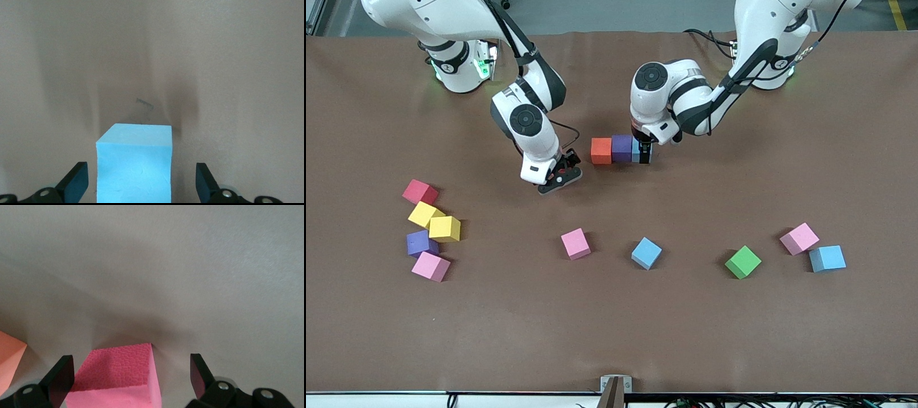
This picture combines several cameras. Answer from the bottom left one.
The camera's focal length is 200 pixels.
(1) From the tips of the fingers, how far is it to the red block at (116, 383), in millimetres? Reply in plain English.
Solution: The gap from the gripper tips to the red block at (116, 383) is around 31mm.
